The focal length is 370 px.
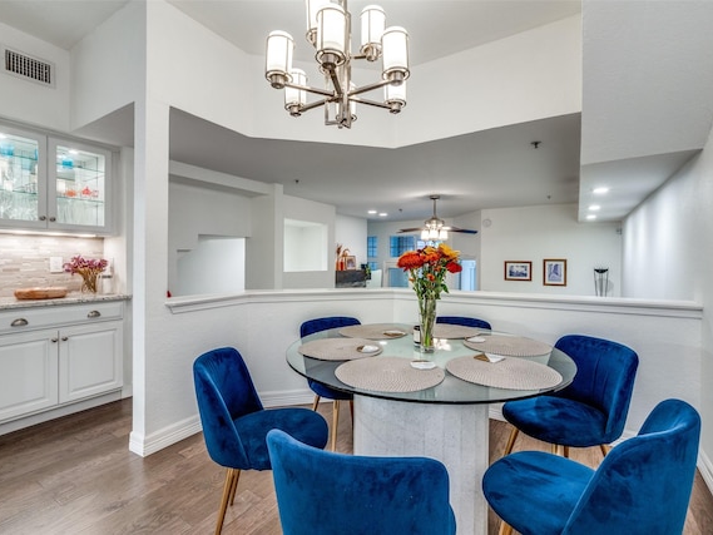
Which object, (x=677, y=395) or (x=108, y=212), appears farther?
(x=108, y=212)

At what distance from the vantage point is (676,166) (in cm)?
263

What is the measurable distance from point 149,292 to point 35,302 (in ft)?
3.39

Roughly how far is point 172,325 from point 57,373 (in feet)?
3.82

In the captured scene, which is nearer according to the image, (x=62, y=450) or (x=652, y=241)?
(x=62, y=450)

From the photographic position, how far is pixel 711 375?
202 centimetres

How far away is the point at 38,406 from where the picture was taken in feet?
8.92

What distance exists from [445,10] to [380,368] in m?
2.42

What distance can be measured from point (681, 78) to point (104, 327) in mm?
4231

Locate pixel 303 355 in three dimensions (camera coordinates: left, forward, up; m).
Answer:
(0.25, 1.78, -0.43)

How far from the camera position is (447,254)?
1762 millimetres

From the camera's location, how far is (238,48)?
9.70 feet

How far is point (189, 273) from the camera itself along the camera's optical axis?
18.9ft

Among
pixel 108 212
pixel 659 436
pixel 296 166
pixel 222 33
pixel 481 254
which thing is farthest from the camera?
pixel 481 254

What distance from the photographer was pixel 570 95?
8.26ft

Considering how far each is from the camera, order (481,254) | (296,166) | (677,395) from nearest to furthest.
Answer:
(677,395) → (296,166) → (481,254)

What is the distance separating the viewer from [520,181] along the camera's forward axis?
4817 mm

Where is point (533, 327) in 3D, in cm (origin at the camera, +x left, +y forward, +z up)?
(-132, 269, -45)

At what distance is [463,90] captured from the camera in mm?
2960

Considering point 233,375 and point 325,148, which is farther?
point 325,148

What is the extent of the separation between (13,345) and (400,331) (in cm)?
269

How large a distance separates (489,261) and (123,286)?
248 inches

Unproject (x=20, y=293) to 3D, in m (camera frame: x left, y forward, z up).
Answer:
(2.46, 2.72, -0.19)
